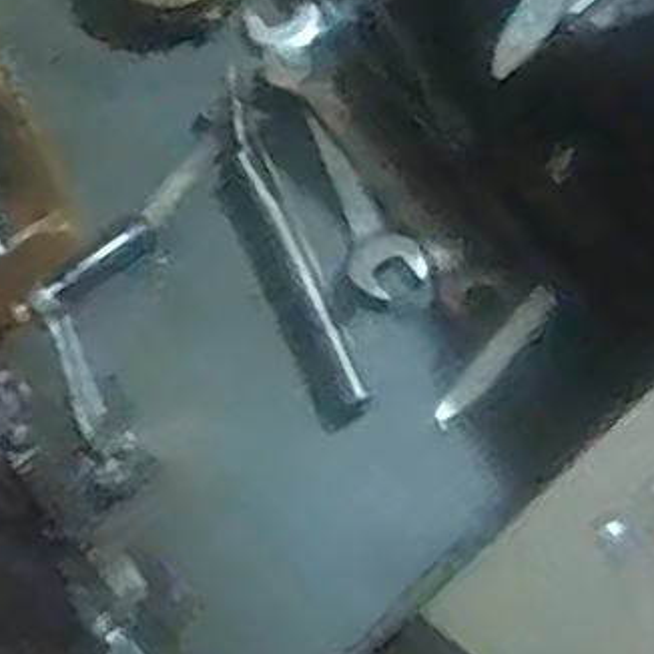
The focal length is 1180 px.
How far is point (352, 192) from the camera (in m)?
0.57
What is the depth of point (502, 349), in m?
0.52
